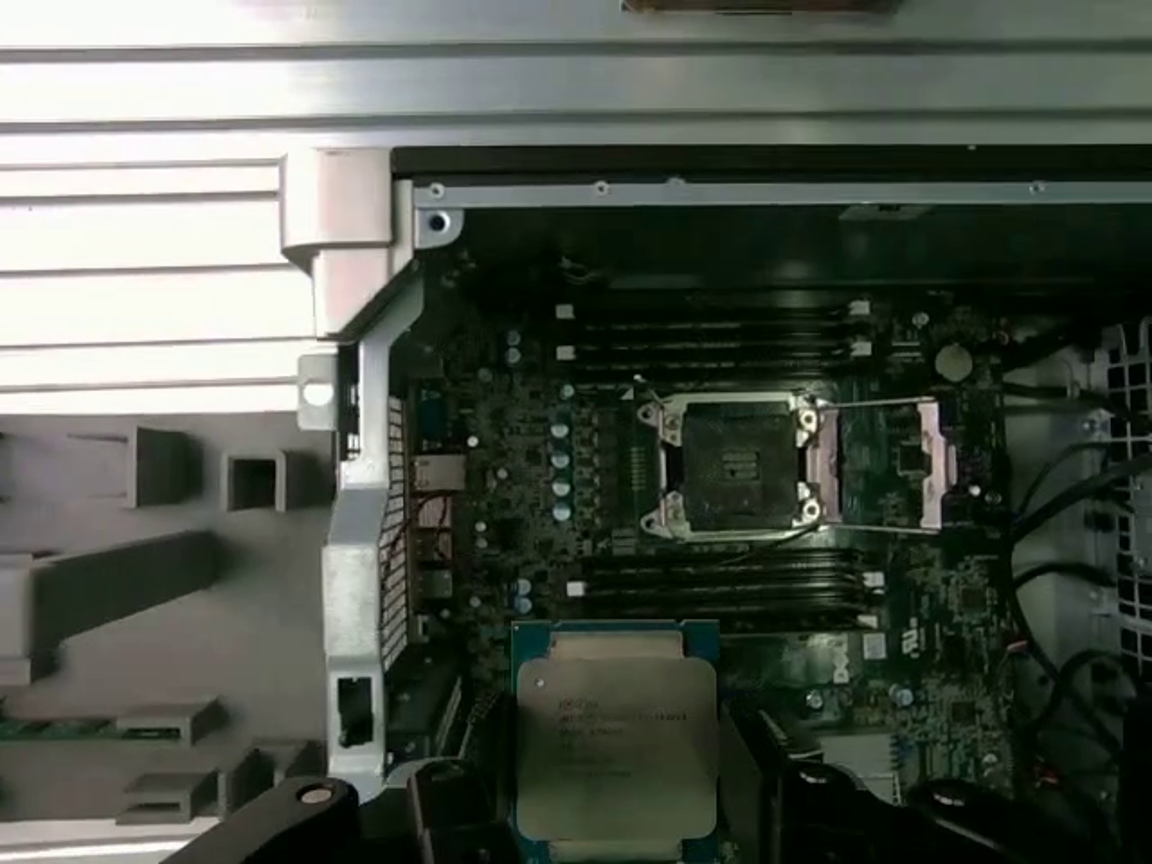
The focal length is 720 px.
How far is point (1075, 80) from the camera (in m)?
0.400
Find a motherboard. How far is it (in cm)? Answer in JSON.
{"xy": [769, 467], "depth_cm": 36.7}
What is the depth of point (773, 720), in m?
0.138
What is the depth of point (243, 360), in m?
0.380
